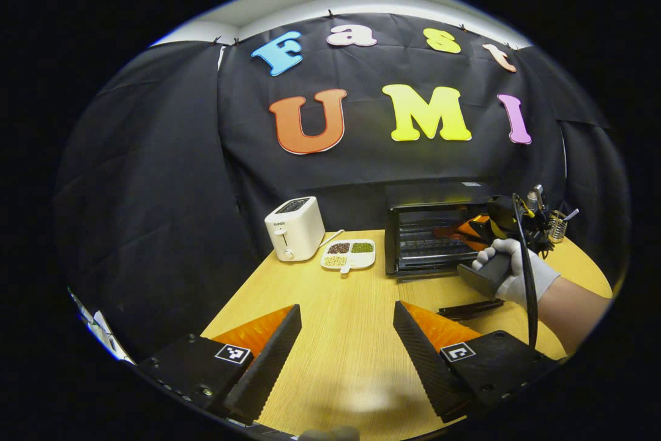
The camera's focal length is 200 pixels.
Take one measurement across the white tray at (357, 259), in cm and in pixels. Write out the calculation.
Actual size ≈ 14.9 cm
Edge pixels: (322, 256), (374, 256)
Size in pixels = 374 - 322 = 52 px
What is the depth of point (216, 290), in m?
0.62
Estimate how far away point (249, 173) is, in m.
0.68
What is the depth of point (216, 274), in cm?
62.5
